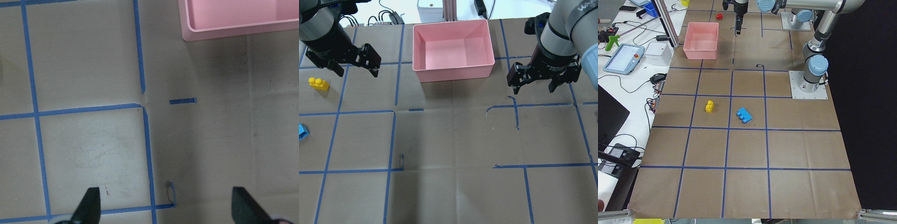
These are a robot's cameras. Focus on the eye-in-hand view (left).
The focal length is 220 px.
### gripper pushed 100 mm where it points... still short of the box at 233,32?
yes

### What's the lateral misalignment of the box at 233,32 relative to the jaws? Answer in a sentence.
The lateral move that lines the hand up with the box at 233,32 is 14.9 cm right.

